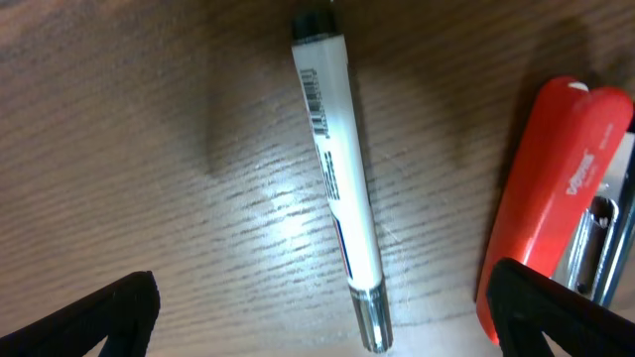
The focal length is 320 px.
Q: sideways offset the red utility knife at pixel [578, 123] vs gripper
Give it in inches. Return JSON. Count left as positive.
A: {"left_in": -2.9}
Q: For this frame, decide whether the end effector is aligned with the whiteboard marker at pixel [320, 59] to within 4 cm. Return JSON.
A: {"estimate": false}
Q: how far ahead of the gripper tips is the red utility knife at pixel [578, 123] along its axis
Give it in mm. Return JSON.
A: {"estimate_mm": 15}
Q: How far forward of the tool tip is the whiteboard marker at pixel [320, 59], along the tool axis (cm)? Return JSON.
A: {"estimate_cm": 2.5}
